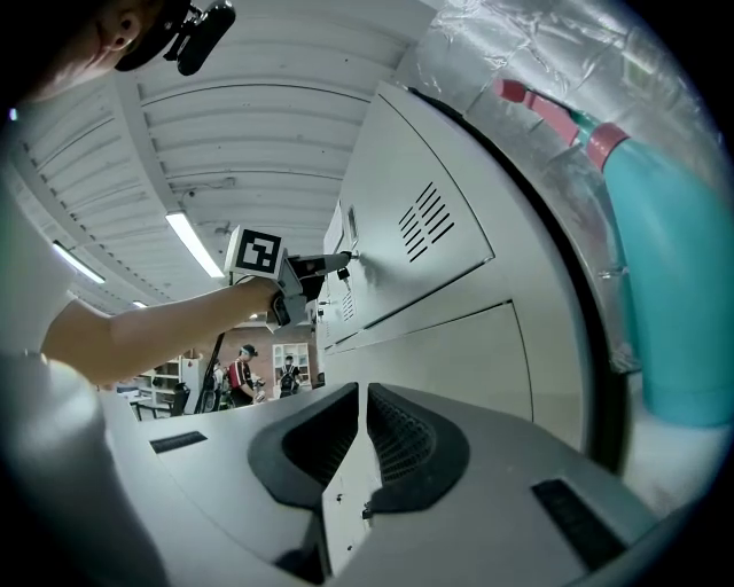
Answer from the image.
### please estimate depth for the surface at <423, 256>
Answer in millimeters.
167 mm

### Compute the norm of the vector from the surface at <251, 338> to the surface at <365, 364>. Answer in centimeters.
564.9 cm

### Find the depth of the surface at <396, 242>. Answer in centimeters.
21.4 cm

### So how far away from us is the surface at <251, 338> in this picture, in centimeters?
469.2 cm

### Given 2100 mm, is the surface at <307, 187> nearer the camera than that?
Yes

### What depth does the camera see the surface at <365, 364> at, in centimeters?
31.4 cm

